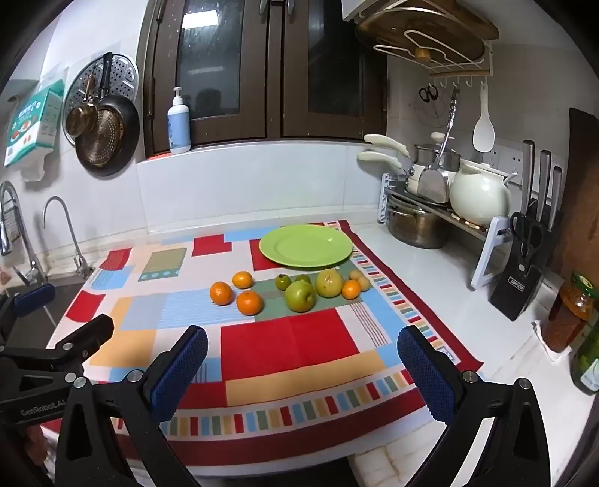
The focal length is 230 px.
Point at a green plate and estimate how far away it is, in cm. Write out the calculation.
Pixel: (294, 245)
Opposite edges: (259, 246), (352, 246)
Size in the image = 352 − 259 = 93 px
True size ≈ 21.8 cm
Depth = focal length × true size / size in the image = 230 × 21.8 / 93 = 53.9 cm
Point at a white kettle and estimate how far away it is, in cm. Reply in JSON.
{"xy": [479, 193], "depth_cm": 34.9}
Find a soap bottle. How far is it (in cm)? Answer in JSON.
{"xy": [179, 141], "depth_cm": 48.1}
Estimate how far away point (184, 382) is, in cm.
7.6
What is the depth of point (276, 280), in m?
0.417
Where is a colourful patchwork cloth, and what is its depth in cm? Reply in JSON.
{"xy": [283, 383], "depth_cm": 25.4}
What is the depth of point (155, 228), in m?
0.562
